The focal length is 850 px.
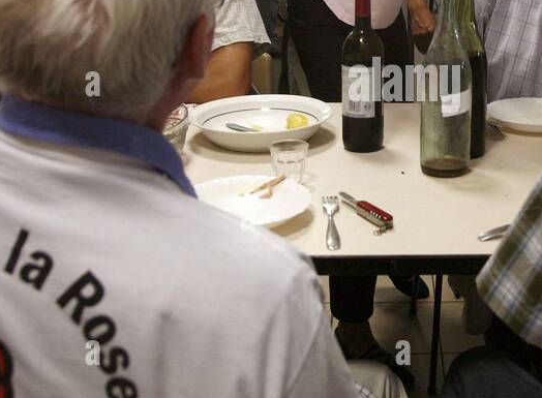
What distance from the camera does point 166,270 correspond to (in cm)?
80

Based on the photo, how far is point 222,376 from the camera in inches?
31.4

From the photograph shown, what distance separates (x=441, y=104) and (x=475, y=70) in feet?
0.54

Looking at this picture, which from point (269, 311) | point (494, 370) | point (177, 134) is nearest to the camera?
point (269, 311)

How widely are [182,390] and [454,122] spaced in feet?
3.65

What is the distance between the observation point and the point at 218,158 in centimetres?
195

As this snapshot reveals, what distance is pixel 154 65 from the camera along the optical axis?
87cm

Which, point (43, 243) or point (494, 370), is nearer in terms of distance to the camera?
point (43, 243)

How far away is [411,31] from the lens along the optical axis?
112 inches

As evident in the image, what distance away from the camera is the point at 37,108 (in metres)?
0.88

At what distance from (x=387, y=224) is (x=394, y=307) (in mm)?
1523

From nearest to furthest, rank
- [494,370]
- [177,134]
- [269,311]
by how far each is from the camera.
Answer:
[269,311] → [494,370] → [177,134]

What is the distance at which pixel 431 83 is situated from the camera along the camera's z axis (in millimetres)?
1767

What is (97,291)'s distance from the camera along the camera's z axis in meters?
0.81

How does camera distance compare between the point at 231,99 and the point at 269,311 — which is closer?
the point at 269,311

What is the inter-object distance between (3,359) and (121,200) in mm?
176

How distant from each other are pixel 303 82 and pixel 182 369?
13.2ft

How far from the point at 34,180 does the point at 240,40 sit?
1.68m

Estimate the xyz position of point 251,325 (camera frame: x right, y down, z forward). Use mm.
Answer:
(-15, 113, 797)

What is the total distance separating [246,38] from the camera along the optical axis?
2.47 metres

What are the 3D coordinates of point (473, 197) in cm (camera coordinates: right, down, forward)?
(40, 0, 164)

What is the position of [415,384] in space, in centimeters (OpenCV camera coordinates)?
(43, 55, 255)

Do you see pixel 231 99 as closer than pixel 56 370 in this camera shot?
No
